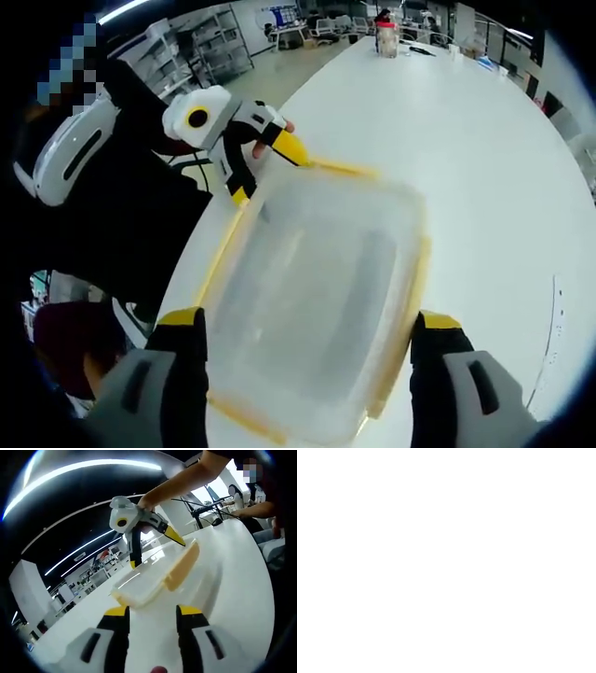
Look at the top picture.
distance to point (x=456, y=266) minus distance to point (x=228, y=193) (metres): -0.114
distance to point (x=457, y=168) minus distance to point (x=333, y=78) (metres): -0.207
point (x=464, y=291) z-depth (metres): 0.152
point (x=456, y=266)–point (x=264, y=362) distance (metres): 0.226
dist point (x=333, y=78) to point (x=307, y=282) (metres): 0.530
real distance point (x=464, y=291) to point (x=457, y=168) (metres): 0.183
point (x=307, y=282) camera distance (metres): 0.196
